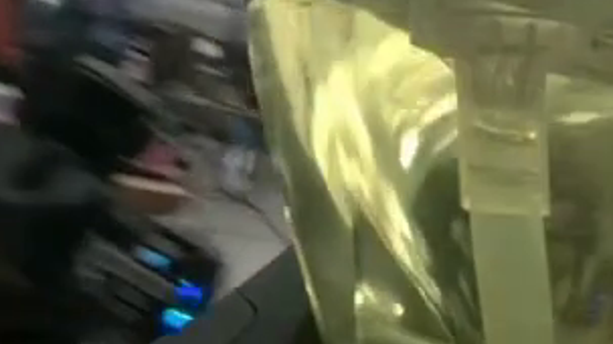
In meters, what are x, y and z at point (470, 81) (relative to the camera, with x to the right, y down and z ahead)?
(0.018, -0.010, 0.069)

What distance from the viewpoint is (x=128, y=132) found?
39.0 cm

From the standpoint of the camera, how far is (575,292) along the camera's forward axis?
7.0cm

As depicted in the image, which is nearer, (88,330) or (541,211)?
(541,211)

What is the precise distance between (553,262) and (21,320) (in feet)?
1.011

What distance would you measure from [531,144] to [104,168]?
33.2cm

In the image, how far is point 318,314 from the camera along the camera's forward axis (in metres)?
0.074

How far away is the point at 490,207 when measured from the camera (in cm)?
6.9

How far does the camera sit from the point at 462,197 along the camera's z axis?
7.0cm

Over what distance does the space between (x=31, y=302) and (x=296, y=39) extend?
0.970 feet

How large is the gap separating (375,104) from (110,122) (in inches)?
13.07

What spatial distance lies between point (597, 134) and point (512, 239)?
1.5cm

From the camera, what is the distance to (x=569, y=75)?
0.221 feet

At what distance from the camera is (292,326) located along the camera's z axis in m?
0.069

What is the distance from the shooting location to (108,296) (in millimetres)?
358

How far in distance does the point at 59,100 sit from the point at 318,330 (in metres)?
0.327

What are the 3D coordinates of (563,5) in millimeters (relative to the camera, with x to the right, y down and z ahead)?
(27, -18, 66)

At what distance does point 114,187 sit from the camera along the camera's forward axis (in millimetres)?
372

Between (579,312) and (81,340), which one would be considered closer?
(579,312)

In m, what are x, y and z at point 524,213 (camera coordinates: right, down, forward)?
(0.024, 0.005, 0.069)

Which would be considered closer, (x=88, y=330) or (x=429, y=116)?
(x=429, y=116)
